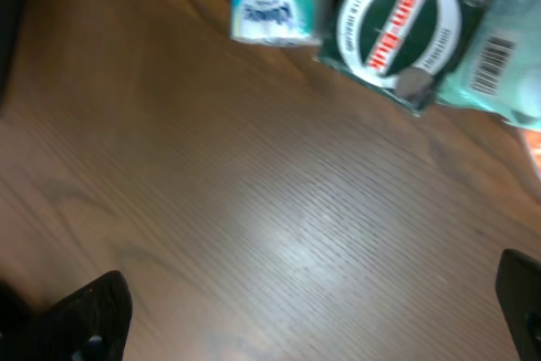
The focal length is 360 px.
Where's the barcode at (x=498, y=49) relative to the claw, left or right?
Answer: right
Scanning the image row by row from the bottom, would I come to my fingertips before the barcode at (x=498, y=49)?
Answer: yes
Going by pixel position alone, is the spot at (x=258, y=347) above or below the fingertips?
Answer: below
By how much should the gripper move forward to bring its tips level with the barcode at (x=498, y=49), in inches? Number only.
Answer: 3.2
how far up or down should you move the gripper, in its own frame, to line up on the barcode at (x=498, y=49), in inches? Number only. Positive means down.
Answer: -2.0
